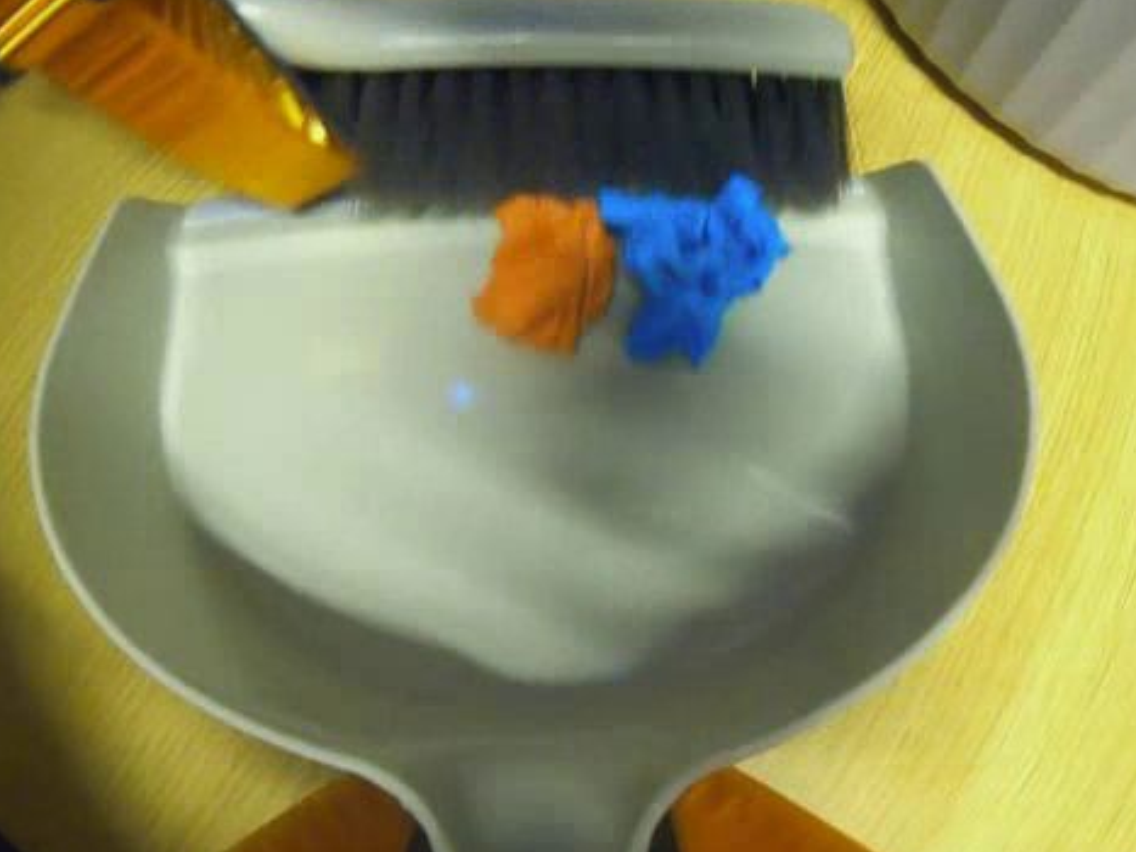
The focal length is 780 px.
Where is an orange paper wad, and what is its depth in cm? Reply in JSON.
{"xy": [548, 273], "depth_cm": 18.1}
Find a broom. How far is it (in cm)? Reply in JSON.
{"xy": [560, 66], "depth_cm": 16.7}
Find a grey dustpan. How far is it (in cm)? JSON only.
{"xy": [536, 492], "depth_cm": 17.6}
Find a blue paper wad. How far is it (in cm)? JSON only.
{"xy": [694, 261], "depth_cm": 18.0}
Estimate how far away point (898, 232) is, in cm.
18.2
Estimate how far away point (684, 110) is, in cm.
17.4
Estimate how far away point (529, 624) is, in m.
0.16
